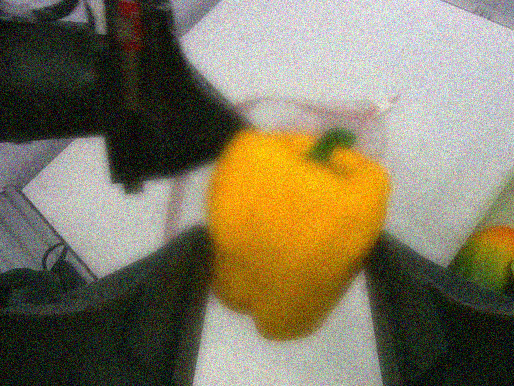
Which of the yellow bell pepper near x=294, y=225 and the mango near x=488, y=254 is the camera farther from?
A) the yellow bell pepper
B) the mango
B)
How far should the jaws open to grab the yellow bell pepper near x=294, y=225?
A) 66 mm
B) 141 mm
A)
